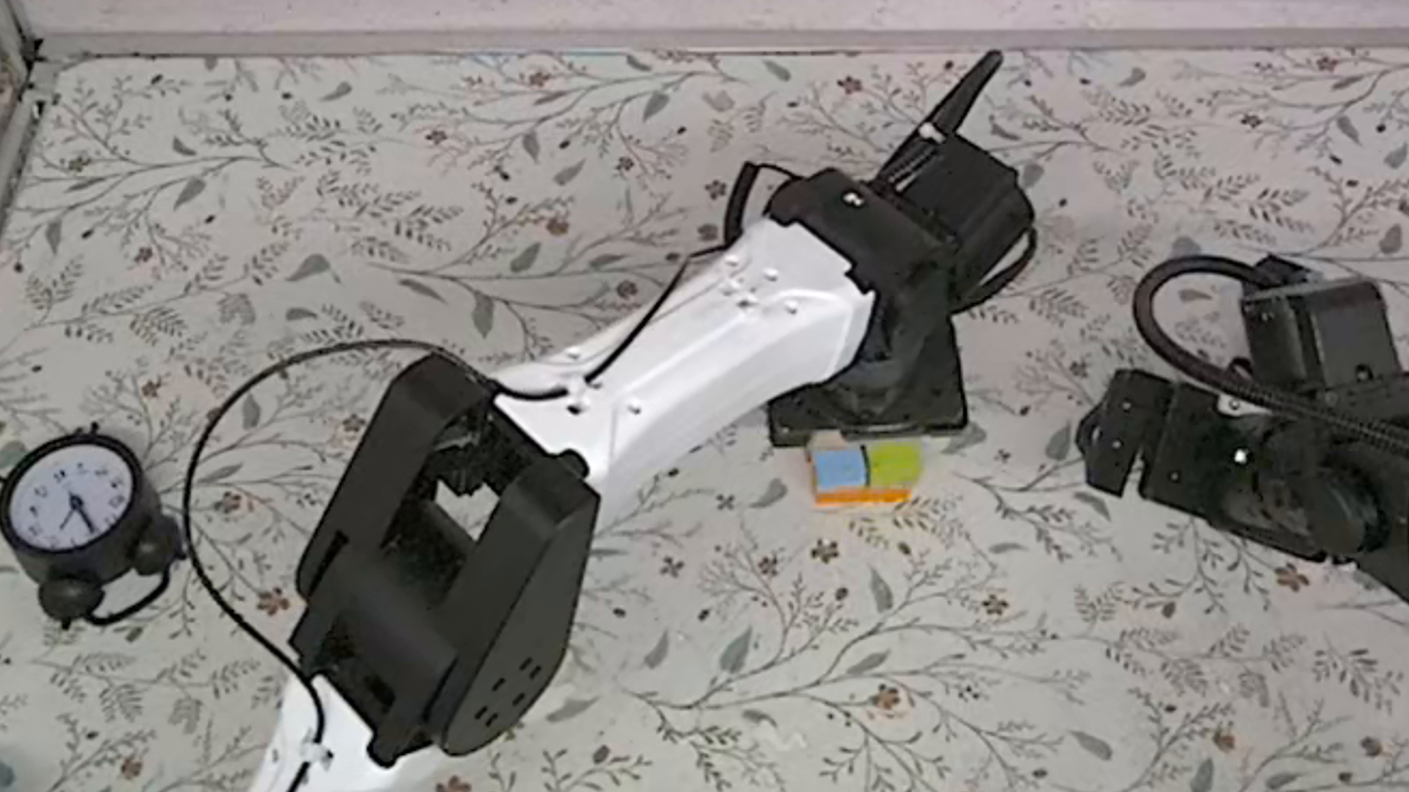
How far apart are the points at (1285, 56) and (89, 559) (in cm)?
92.8
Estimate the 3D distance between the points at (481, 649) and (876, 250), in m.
0.250
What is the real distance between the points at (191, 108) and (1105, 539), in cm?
72.4
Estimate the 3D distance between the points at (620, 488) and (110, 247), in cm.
64.3
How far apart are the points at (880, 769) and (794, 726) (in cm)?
5.2
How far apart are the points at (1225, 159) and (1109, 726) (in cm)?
45.4
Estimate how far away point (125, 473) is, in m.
0.960
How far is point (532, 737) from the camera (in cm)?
89.7
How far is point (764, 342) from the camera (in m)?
0.652
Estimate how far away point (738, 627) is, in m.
0.939
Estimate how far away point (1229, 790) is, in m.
0.876
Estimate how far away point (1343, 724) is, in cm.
90.1
